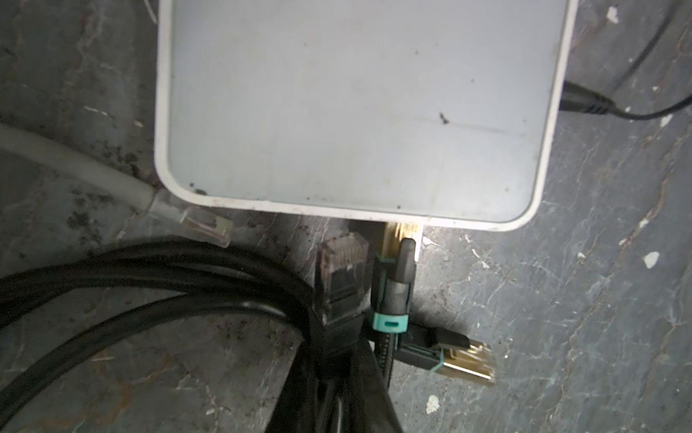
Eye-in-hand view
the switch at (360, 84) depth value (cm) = 7.1
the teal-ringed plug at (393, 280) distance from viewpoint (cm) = 8.9
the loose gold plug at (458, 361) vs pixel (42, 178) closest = pixel (42, 178)
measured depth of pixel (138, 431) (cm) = 10.2
